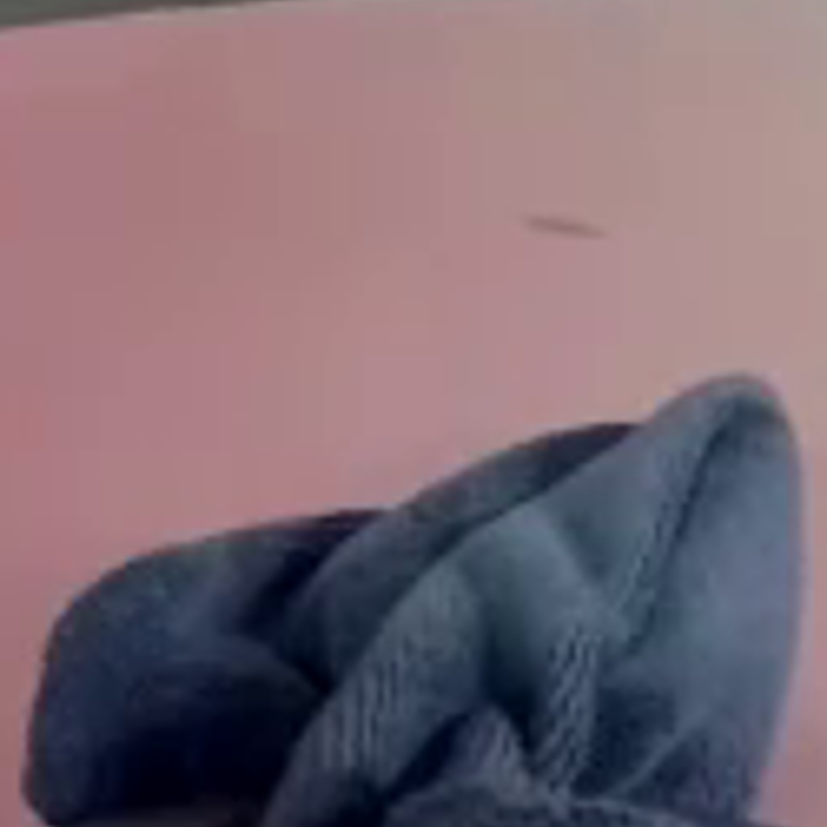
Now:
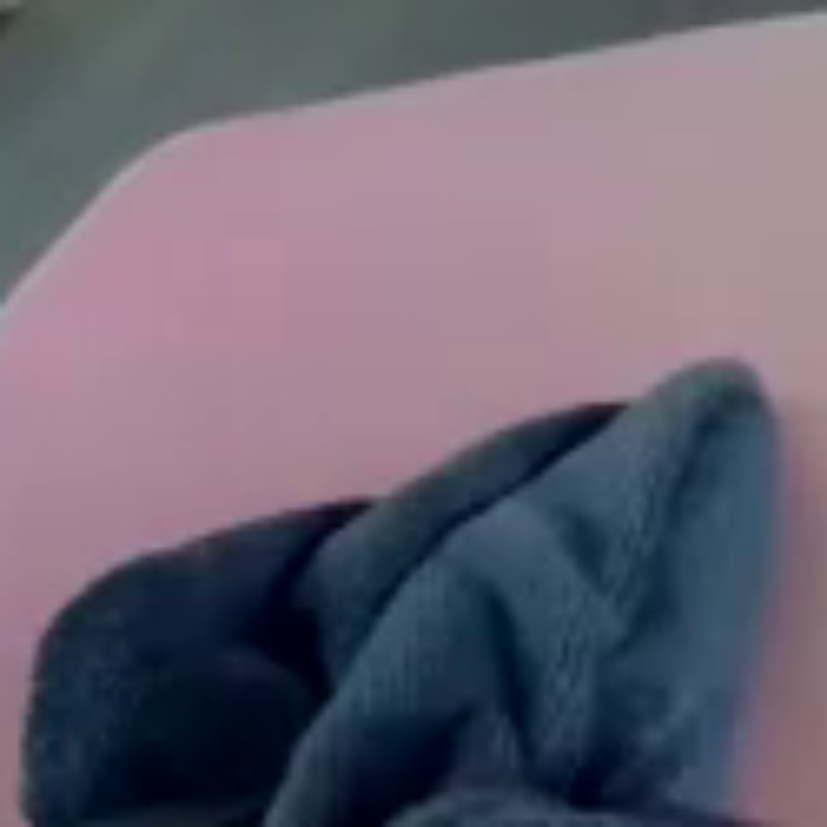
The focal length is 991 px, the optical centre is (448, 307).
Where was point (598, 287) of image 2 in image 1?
[243, 110]
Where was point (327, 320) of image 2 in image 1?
[50, 133]
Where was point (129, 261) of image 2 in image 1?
out of view
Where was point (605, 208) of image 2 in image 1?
[250, 76]
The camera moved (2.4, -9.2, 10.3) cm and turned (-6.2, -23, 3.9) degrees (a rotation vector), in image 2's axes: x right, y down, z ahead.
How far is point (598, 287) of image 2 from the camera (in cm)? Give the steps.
In image 1: (243, 110)
Lens distortion: small
Without the rotation = (243, 110) rotated by (6.2, 23, -3.9) degrees = (629, -4)
Shift in y = -4 - 287 = -291 px
Pixels from centre = -4 - 307 = -311 px
Depth = (focal length * move down - pixels from centre * move ahead) / shift = (991 * (-9.2) - (-311) * 10.3) / (-291) = (-9117.2 - (-3203.3)) / (-291) = -5913.9 / (-291) = 20.3 cm
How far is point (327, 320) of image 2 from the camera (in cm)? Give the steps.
In image 1: (50, 133)
Lens distortion: too large to triangulate
Depth by eye: about 23.3 cm
